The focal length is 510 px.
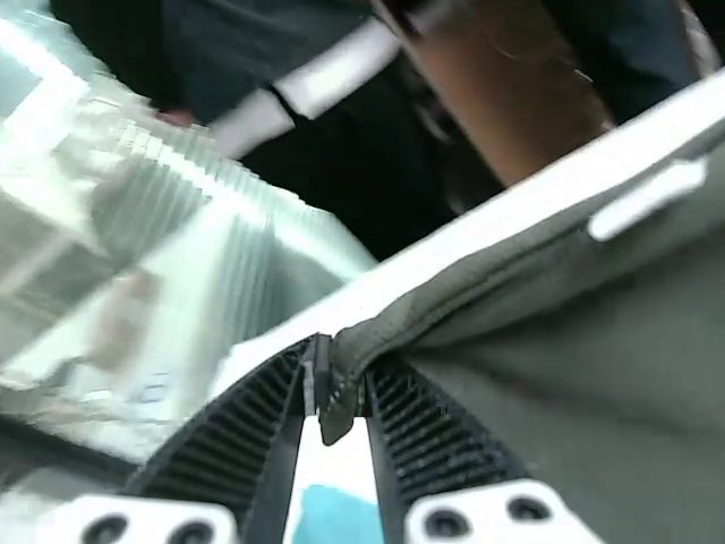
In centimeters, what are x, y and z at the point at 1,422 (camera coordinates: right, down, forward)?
(-34.4, 14.4, 48.8)

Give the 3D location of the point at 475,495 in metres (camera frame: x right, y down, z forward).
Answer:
(0.017, 0.033, 0.076)

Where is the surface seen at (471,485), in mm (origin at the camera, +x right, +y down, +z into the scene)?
(18, 35, 84)

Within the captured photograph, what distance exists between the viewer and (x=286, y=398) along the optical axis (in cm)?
10.7

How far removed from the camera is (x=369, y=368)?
0.119 metres

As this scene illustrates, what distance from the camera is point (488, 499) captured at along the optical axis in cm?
7.5

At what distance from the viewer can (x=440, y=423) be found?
0.097 m

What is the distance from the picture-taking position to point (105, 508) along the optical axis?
0.072m

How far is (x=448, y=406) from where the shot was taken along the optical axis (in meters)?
0.101

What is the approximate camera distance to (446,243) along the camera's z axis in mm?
554

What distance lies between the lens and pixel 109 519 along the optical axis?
70 mm

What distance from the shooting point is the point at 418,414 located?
0.331 ft
